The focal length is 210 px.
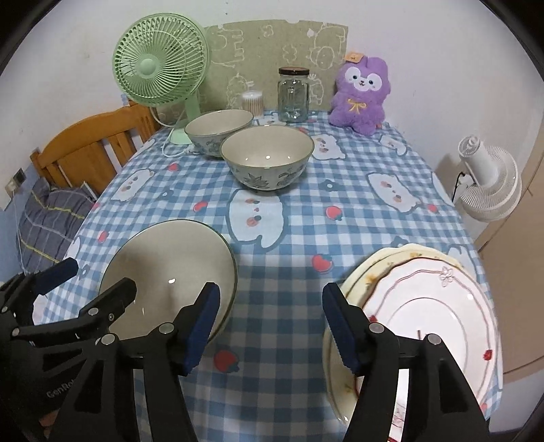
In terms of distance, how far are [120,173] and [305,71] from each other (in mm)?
477

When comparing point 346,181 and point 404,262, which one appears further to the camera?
point 346,181

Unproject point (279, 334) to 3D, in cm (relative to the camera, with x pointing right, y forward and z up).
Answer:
(0.9, 18.2, -9.5)

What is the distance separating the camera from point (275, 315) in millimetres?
194

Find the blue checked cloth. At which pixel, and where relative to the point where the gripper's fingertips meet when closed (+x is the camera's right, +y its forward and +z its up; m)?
(357, 231), offset (0.109, 0.122, 0.039)

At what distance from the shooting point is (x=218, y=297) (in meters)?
0.110

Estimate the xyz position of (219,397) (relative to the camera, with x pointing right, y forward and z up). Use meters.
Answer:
(-0.046, 0.143, -0.148)

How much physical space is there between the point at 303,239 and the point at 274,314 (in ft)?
0.316

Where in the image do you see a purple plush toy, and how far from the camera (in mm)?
(360, 95), 370 mm

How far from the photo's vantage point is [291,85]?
382 millimetres

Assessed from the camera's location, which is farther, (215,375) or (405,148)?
(405,148)

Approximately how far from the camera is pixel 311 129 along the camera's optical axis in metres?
0.438

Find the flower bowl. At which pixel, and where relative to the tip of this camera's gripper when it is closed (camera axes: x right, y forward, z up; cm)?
(267, 156), offset (-0.6, 18.1, 15.7)

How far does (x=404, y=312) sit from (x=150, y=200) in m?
0.380

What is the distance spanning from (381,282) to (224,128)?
0.380 metres

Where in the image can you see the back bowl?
(219, 131)

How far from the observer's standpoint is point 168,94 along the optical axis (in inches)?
12.07

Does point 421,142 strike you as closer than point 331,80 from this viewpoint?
No

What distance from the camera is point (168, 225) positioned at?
0.176 meters

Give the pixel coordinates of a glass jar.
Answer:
(292,95)

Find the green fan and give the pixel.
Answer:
(159,57)

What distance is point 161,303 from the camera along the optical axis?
0.169m

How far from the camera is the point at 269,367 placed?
16.2cm
